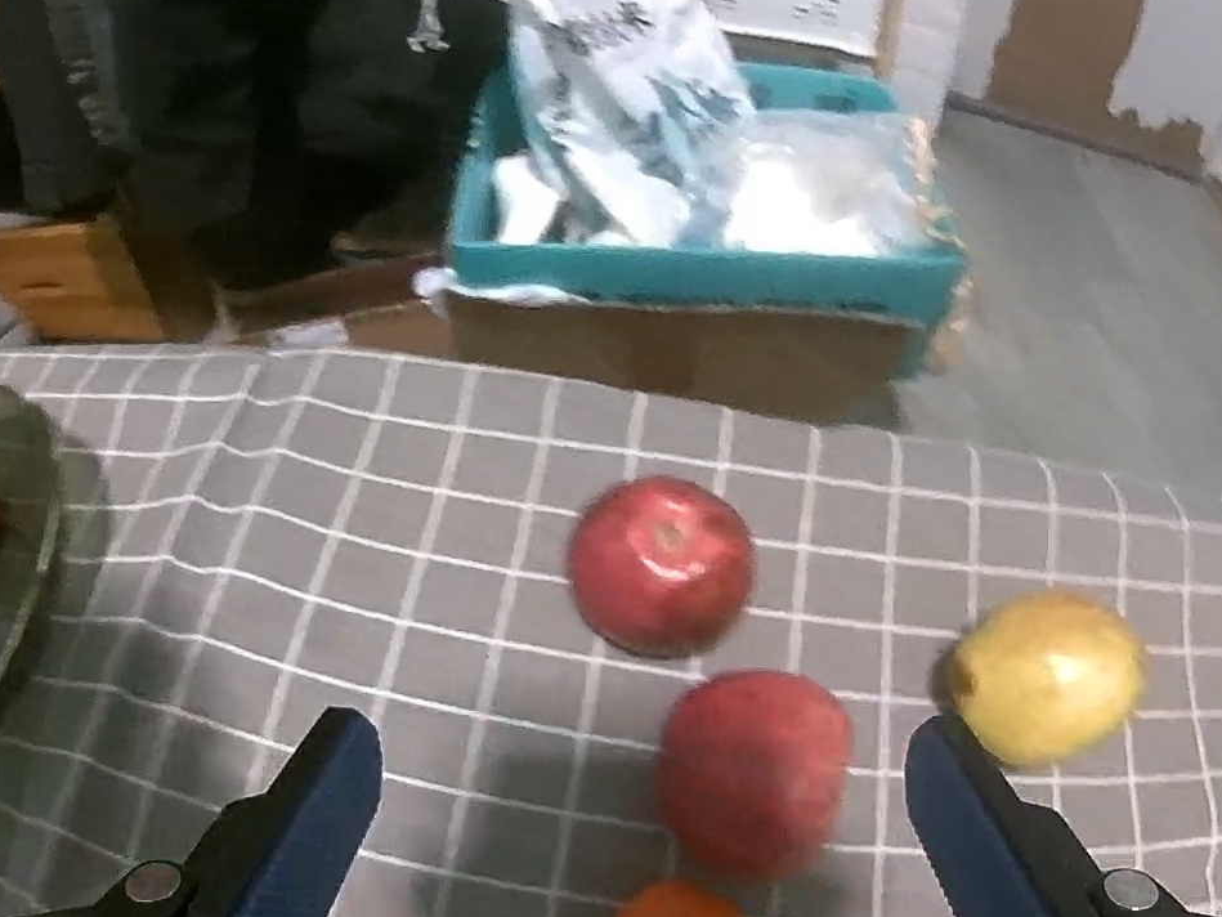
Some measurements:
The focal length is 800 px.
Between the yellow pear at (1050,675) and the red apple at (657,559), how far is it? approx. 15 cm
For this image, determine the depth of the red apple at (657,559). approx. 28 cm
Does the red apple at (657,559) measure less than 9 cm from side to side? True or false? true
